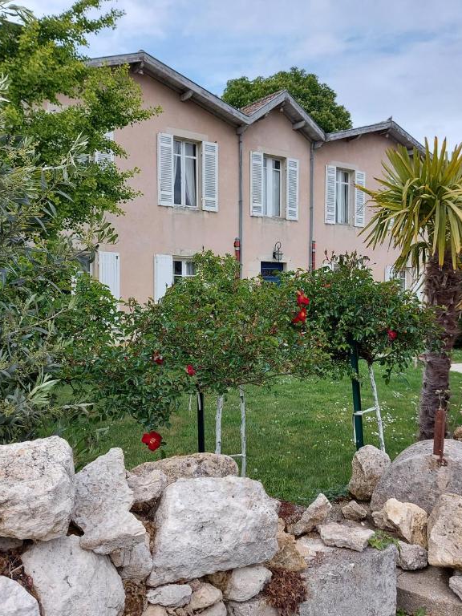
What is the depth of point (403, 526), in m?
3.293
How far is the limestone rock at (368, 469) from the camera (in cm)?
383.6
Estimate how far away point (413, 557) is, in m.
3.154
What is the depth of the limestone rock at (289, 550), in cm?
276.4
